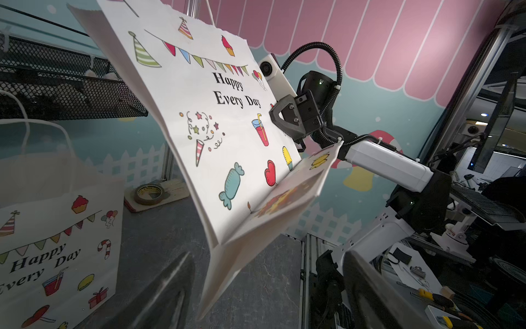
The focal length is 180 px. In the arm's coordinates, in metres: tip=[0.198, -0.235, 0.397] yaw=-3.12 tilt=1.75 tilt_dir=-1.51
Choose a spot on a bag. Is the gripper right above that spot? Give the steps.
Bag: pixel (61, 202)
Going straight down, the gripper lands at: (265, 263)
Offset right in the picture: about -0.264 m
Offset up in the picture: about 0.153 m
Picture right, in the arm's axes = (cos(yaw), sin(yaw)) = (cos(-3.12), sin(-3.12)) = (-1.000, -0.022)
Picture up, in the arm's axes = (-sin(yaw), cos(yaw)) = (0.022, -1.000)
Move = offset right * picture right + offset up * picture up = -0.264 * (-1.000, -0.022) + 0.153 * (0.022, -1.000) = (0.267, -0.147) m
New position = tip + move = (0.198, -0.235) + (0.267, -0.147) = (0.465, -0.382) m
Distance to move = sqrt(0.267^2 + (-0.147)^2) = 0.305 m
Lined up (within 0.02 m)? 0.305 >= 0.02, so no
